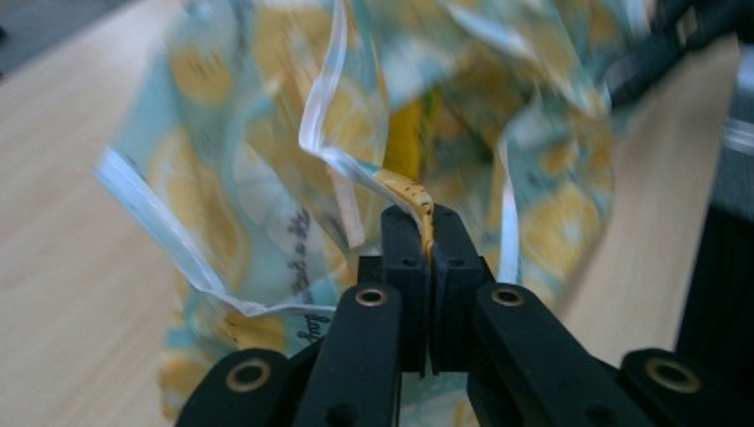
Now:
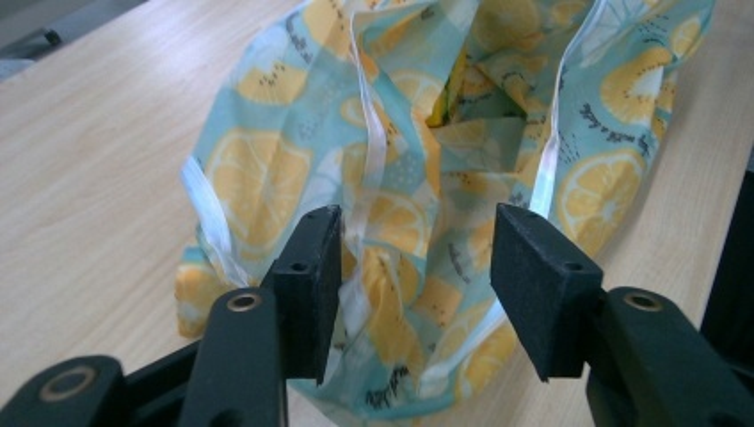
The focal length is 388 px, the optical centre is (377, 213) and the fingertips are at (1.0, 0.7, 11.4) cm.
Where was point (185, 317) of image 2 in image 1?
[168, 402]
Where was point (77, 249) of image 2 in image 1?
[43, 315]
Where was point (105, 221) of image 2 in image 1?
[73, 282]
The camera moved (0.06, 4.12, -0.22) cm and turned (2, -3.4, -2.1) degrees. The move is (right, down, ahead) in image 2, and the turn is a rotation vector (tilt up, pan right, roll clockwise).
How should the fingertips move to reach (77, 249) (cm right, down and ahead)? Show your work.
Same point in image 1: (43, 315)
Lens distortion: small
Without the rotation = (43, 315) rotated by (-2, 3.4, 2.1) degrees = (75, 313)
Disparity in y = 313 − 249 = 64 px
Pixels from centre = 313 − 213 = 100 px
Depth = (focal length × move down − pixels from centre × move ahead) / disparity = (388 × 4.12 − 100 × (-0.22)) / 64 = (1598.56 − (-22)) / 64 = 1620.56 / 64 = 25.3 cm
Right of the camera ≈ -19.8 cm
Down from the camera ≈ 2.4 cm
From the fingertips = (right, down, depth) − fingertips = (-19.8, 2.4, 25.3) − (1.0, 0.7, 11.4) = (-20.8, 1.7, 13.9) cm
Between the fingers? no
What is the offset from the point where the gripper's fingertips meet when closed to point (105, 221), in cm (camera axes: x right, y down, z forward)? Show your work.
Same point in image 1: (73, 282)
Lens distortion: small
Without the rotation = (73, 282) rotated by (-2, 3.4, 2.1) degrees = (104, 282)
Disparity in y = 282 − 221 = 61 px
Pixels from centre = 282 − 213 = 69 px
Depth = (focal length × move down − pixels from centre × move ahead) / disparity = (388 × 4.12 − 69 × (-0.22)) / 61 = (1598.56 − (-15.18)) / 61 = 1613.74 / 61 = 26.5 cm
Right of the camera ≈ -18.8 cm
Down from the camera ≈ 0.5 cm
From the fingertips = (right, down, depth) − fingertips = (-18.8, 0.5, 26.5) − (1.0, 0.7, 11.4) = (-19.8, -0.2, 15.1) cm
Between the fingers? no
